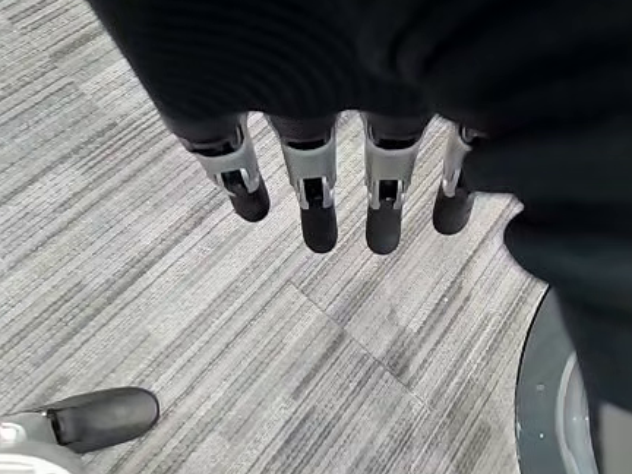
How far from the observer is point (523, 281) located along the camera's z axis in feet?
2.457

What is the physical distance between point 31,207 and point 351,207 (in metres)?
0.393

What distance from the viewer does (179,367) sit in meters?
0.547

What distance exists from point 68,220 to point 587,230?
606mm

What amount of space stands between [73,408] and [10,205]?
24.0 centimetres

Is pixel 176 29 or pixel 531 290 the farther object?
pixel 531 290

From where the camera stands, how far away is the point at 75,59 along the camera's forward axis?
0.636 m

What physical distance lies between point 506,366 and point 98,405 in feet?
1.868

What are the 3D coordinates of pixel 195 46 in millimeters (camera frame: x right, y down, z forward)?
(-19, -31, 83)

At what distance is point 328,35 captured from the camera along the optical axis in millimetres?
73

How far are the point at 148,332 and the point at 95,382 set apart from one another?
7.6 cm

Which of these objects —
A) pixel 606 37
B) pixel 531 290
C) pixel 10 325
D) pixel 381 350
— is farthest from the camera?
pixel 531 290

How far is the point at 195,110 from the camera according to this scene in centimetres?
10.6

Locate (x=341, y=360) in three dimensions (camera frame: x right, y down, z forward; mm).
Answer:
(35, 168, 607)

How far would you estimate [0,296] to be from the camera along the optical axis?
0.523 m

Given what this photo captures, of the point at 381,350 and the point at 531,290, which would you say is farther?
the point at 531,290

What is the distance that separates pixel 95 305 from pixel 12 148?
0.660 feet

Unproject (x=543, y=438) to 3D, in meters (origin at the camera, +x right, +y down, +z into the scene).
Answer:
(0.220, 0.193, 0.402)

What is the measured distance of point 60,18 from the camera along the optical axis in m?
0.649

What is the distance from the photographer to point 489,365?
67.6 cm

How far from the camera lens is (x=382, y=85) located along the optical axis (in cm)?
8.6

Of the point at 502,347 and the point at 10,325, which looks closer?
the point at 10,325

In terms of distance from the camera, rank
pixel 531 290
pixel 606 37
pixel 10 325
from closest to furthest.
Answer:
pixel 606 37 < pixel 10 325 < pixel 531 290
